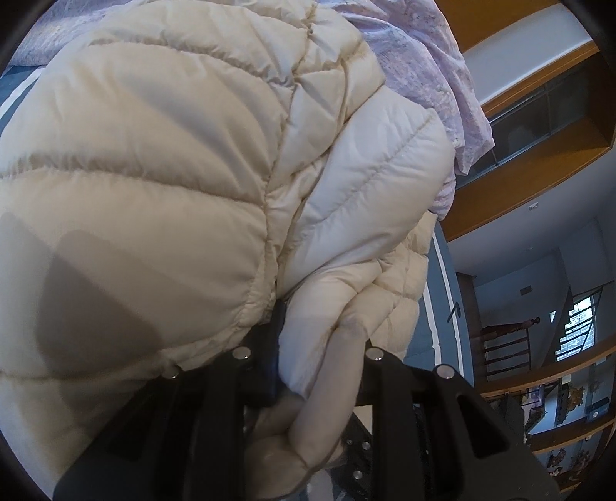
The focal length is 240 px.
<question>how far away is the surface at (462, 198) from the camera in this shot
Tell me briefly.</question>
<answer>Maybe 1.33 meters.</answer>
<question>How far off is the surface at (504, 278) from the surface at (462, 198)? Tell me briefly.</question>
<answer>About 3.03 meters.</answer>
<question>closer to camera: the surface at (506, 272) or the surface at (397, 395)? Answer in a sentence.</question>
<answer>The surface at (397, 395) is nearer the lens.</answer>
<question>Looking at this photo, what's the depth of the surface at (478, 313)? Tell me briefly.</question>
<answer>3.29 meters or so.</answer>
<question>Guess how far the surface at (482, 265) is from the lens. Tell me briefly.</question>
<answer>Close to 2.34 meters.</answer>
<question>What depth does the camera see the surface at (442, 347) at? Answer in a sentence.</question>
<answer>Its depth is about 0.34 meters.</answer>
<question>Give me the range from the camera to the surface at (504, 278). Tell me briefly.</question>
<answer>3.02 meters.</answer>
